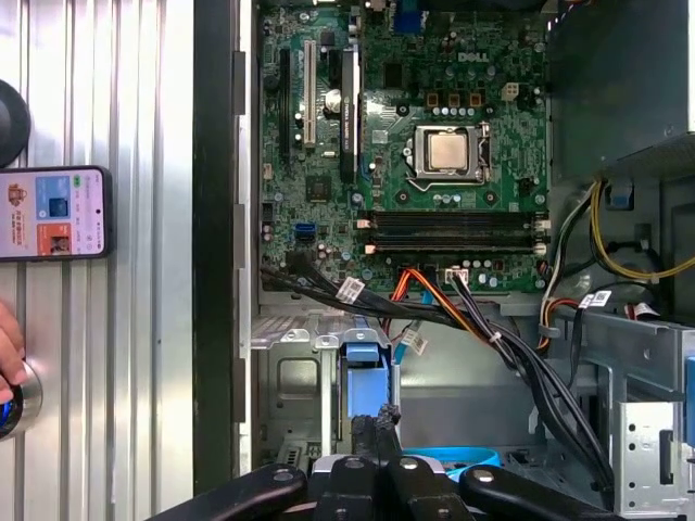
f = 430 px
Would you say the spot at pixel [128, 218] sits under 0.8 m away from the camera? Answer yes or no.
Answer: Yes.
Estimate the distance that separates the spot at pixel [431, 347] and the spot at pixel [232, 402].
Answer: Best guess: 0.22 m.
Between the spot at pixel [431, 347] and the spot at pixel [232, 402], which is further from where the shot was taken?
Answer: The spot at pixel [431, 347], by depth.
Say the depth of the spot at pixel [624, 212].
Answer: That's 0.38 m.
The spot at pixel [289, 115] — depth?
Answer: 0.36 m.
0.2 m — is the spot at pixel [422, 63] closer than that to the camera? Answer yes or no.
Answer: No.
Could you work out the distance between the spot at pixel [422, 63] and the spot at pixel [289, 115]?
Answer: Close to 0.12 m.
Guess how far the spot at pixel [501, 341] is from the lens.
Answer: 0.31 m.
